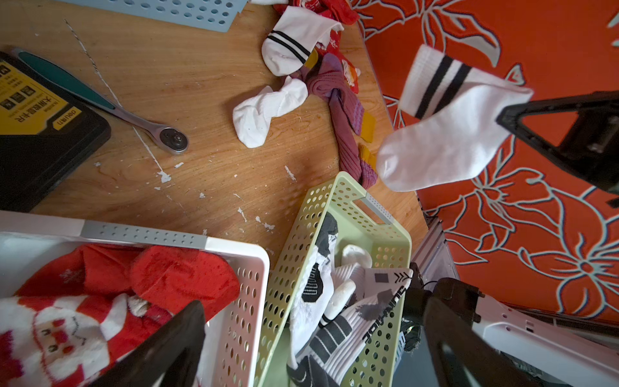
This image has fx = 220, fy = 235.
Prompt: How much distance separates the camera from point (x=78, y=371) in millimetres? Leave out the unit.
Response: 154

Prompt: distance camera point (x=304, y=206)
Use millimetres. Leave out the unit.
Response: 346

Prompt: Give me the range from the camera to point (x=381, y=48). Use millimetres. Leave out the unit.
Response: 641

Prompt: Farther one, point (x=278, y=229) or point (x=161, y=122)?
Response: point (x=278, y=229)

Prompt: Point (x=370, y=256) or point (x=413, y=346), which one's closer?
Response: point (x=370, y=256)

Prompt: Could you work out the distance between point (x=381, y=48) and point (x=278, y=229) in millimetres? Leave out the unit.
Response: 598

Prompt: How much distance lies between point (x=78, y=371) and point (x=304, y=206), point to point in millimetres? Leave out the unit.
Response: 263

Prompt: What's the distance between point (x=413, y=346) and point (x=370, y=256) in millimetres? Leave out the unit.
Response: 262

